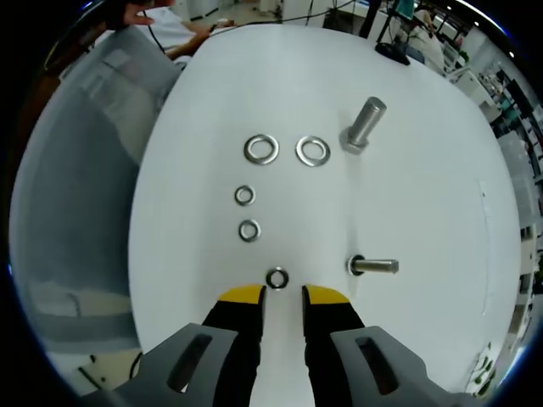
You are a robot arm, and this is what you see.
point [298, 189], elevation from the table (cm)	0
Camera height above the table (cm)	15
